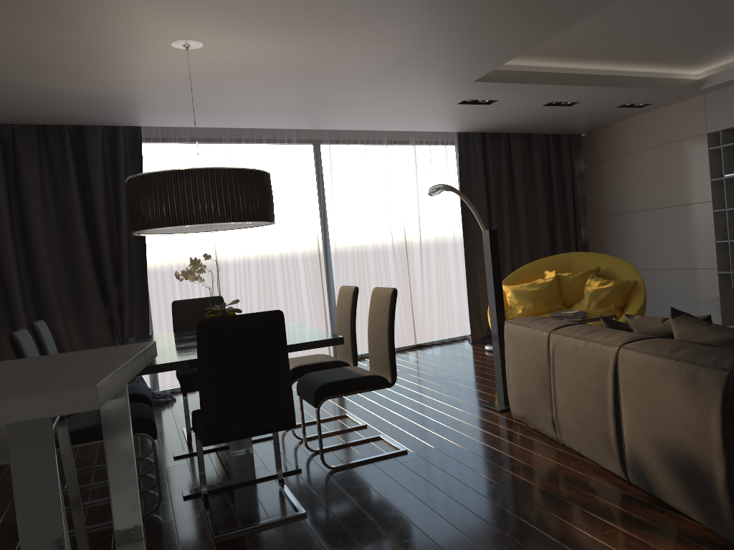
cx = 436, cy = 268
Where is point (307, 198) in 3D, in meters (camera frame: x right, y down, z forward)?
(-1.40, -0.77, 6.89)

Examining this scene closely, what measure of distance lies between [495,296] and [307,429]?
161 cm

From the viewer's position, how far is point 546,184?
8.30m

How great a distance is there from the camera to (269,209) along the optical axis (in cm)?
370

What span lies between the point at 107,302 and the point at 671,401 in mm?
5213

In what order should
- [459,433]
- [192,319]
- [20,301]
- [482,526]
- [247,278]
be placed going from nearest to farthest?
[482,526] → [459,433] → [192,319] → [20,301] → [247,278]

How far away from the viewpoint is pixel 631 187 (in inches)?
296

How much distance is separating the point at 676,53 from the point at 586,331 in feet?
11.3

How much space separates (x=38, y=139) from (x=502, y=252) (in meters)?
5.00

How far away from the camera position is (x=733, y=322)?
6627mm

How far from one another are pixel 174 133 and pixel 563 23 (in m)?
4.07

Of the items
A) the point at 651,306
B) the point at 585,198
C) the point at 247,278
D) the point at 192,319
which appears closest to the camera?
the point at 192,319

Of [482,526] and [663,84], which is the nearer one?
[482,526]

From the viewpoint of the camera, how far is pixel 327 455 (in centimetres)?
376

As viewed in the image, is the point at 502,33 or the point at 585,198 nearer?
the point at 502,33

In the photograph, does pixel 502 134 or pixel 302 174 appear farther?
pixel 502 134

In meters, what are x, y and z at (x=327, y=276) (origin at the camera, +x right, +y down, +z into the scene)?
(-1.22, 0.08, 7.02)

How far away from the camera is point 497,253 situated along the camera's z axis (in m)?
4.47

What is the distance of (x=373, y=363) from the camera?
3914 millimetres

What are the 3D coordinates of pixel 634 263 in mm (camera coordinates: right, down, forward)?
(2393, -67, 7605)

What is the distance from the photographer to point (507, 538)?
2.51 meters

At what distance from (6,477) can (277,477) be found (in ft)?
6.10

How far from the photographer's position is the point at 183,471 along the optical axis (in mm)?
3716
